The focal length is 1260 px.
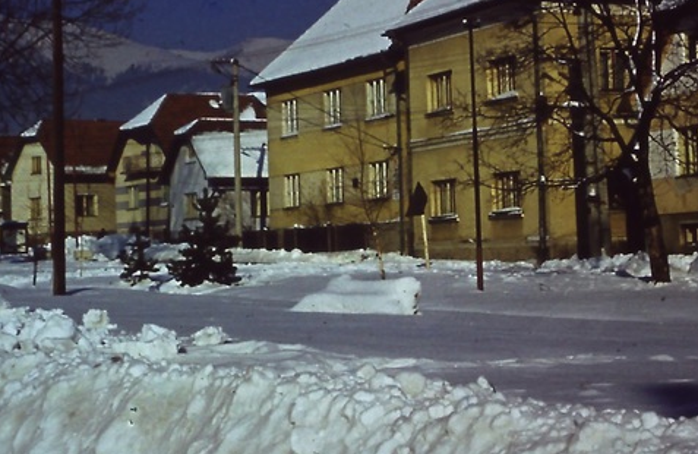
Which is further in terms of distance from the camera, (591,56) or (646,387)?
(591,56)

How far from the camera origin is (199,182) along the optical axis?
70.3m

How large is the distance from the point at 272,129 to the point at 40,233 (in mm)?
26528

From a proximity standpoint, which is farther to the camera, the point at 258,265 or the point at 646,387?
the point at 258,265

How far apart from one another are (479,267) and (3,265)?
1842 cm

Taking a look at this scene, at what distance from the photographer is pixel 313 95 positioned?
169ft

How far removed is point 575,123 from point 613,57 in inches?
72.3

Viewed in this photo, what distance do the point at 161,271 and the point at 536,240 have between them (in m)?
12.1

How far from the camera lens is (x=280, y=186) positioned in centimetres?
5364

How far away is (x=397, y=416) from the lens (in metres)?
7.03

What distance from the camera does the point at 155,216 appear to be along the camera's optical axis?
79.1 metres

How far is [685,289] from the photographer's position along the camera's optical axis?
77.6 ft

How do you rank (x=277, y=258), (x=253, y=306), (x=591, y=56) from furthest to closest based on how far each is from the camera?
(x=277, y=258) → (x=591, y=56) → (x=253, y=306)

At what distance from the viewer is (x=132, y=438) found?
856 cm

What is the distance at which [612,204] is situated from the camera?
39380mm

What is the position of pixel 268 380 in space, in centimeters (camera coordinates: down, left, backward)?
(100, 53, -821)

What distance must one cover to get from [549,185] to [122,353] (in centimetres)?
1763

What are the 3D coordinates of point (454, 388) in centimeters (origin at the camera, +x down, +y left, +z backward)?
(99, -64, -772)

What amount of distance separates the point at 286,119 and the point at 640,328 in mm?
36321

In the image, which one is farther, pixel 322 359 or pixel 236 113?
pixel 236 113

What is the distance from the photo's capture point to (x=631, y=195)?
37914 millimetres

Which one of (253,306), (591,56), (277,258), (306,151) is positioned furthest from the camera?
(306,151)

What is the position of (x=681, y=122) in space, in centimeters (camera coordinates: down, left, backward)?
(-294, -931, -3544)
